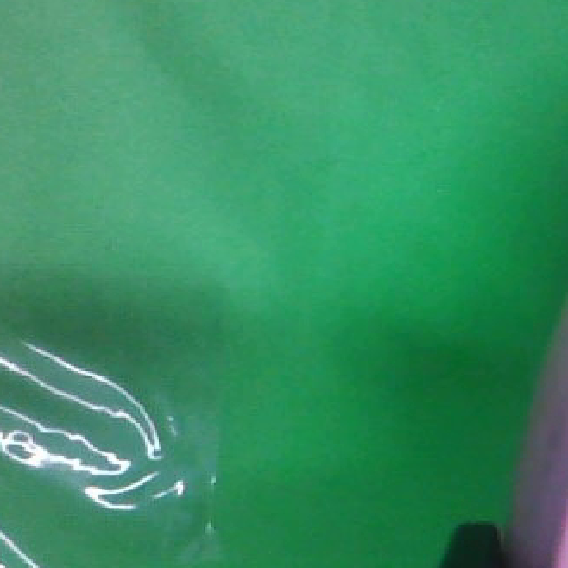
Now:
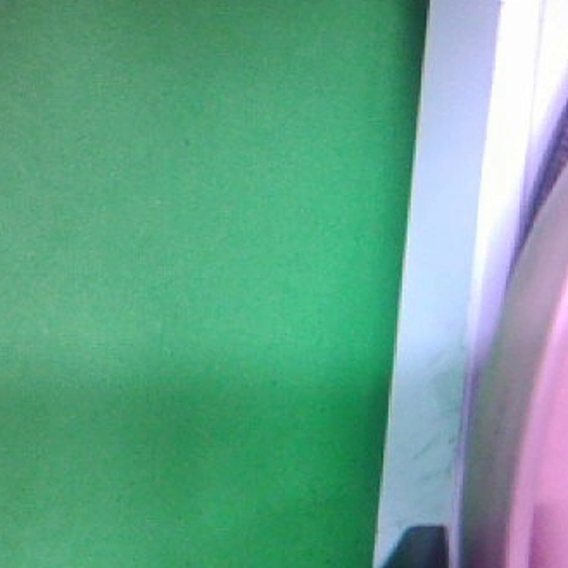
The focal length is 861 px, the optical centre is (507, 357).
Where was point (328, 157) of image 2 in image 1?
out of view
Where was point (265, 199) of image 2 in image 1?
out of view
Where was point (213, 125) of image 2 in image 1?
out of view
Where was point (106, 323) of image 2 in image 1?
out of view
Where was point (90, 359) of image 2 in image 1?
out of view
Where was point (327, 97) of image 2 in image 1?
out of view
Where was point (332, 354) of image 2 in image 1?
out of view
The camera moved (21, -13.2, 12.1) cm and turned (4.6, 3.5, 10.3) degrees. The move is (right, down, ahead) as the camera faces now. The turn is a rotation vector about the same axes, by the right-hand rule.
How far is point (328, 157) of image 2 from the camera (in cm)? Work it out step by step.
Match in image 1: out of view, so can't triangulate
Estimated depth ~ 18.3 cm
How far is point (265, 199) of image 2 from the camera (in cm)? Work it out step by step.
Match in image 1: out of view, so can't triangulate
Estimated depth ~ 17.6 cm
